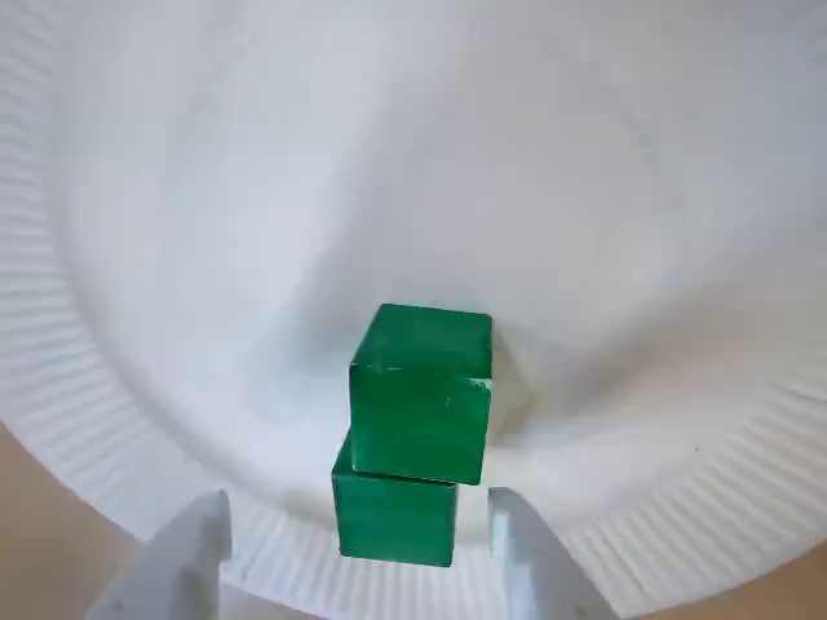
the white paper plate seen at <234, 175> observed depth: 8 centimeters
the green block seen at <420, 367> length estimate: 3 centimeters
the green block seen at <420, 367> - width: 2 centimeters
the green block seen at <420, 367> camera depth: 7 centimeters
